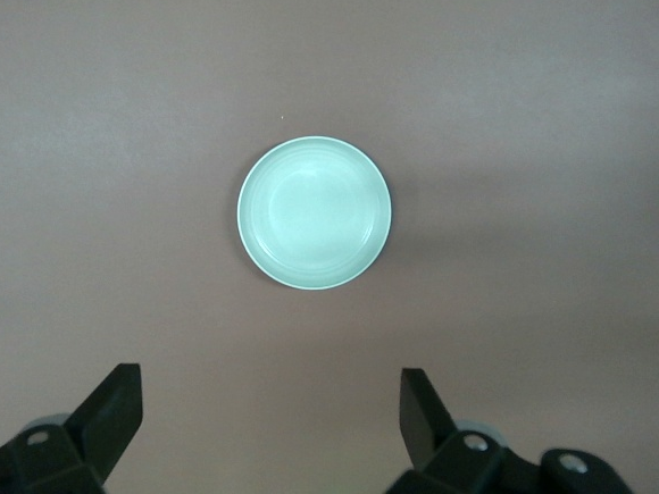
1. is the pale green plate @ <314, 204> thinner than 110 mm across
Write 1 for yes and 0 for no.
0
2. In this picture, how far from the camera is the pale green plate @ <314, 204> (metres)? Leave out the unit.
0.533
